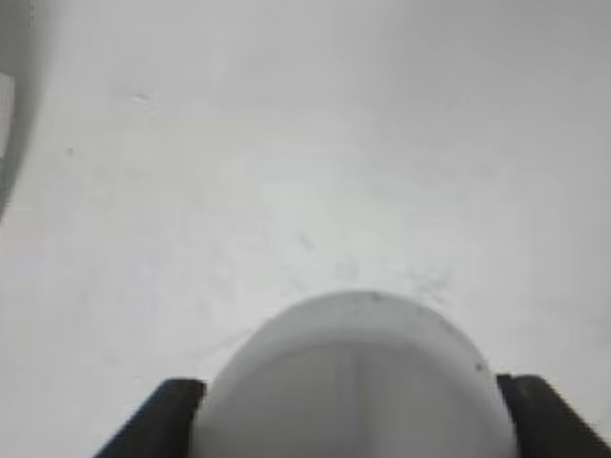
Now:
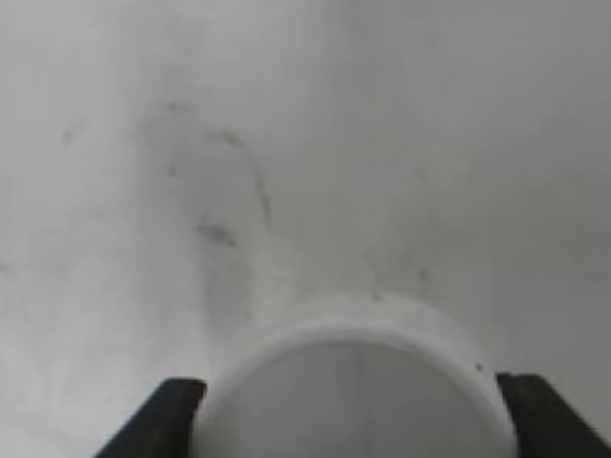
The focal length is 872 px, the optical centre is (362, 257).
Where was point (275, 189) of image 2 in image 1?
out of view
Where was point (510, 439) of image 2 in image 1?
on the gripper
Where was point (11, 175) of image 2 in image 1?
out of view
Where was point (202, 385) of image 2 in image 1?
on the gripper
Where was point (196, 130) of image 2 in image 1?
out of view
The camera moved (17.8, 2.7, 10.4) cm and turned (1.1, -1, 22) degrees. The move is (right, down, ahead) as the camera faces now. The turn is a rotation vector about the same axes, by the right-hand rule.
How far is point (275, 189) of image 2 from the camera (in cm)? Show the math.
Match in image 1: out of view, so can't triangulate
Estimated depth ≈ 12.9 cm
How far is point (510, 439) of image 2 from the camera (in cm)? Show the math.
Match in image 1: it moves with the camera, so can't triangulate
Estimated depth ≈ 10.1 cm
